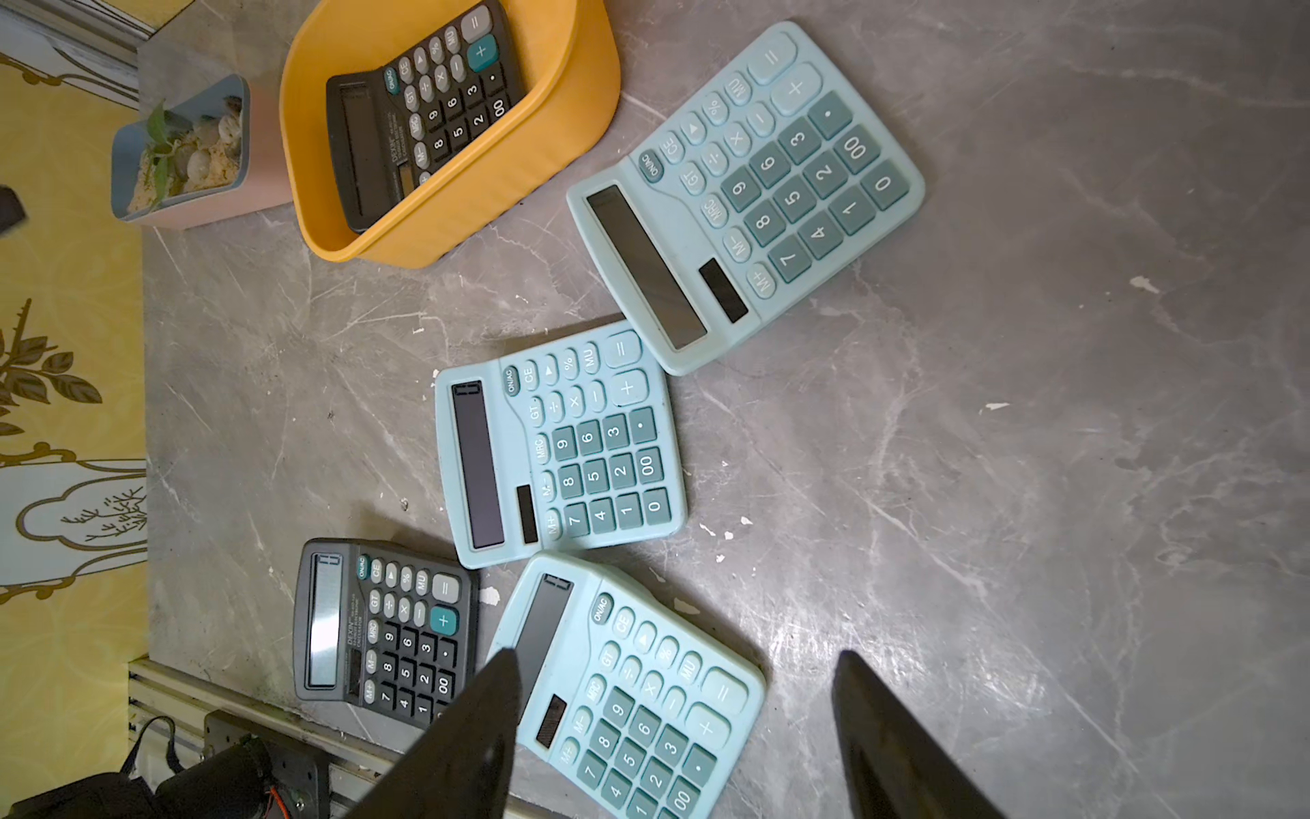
Input: Someone behind the camera is looking at the black calculator @ (406,112). Which way should they turn their head to see the pale blue calculator @ (775,180), right or left?
Options: left | right
Output: right
Input: In a mirrored copy of the camera image, which side of the pale blue calculator @ (775,180) would the black calculator @ (406,112) appear on: right or left?
Options: left | right
Output: right
Input: Ignoring the half of the frame that the part of the orange storage box @ (348,38) is in, which half remains to look at, left or right?
Options: right | left
Output: right
Input: Which side edge, left or right, would the orange storage box @ (348,38) leave the frame through if it took the shortest horizontal path out?
Options: left | right
Output: left
